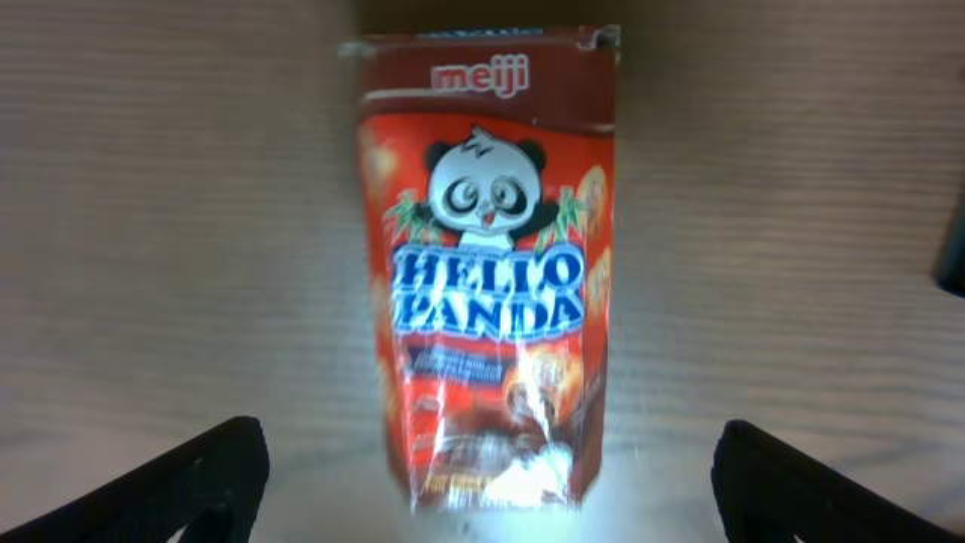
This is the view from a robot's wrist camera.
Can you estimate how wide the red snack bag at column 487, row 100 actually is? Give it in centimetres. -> 7.3 centimetres
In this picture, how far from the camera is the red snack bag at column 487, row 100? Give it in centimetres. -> 12.3 centimetres
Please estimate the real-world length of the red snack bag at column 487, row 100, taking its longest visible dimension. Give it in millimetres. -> 142 millimetres
